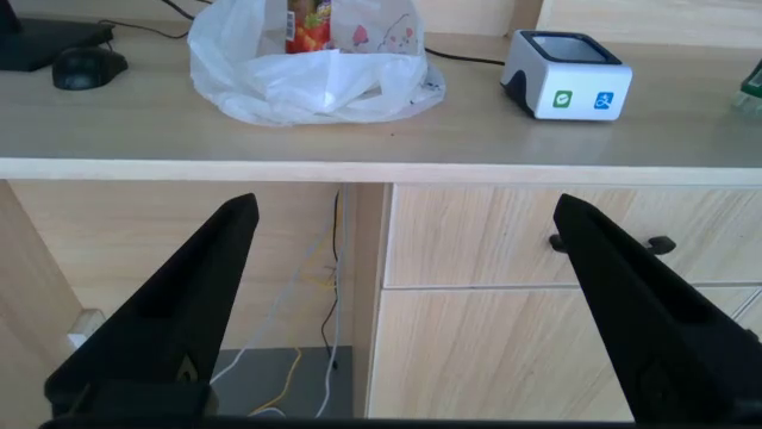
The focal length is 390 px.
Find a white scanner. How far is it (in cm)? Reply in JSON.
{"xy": [561, 78], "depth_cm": 38.1}
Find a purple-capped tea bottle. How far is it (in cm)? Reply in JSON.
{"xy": [308, 24], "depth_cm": 45.8}
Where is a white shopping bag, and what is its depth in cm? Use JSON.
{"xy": [308, 82], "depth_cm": 27.7}
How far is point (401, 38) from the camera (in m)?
0.483
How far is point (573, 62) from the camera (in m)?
0.382
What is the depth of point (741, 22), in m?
0.756
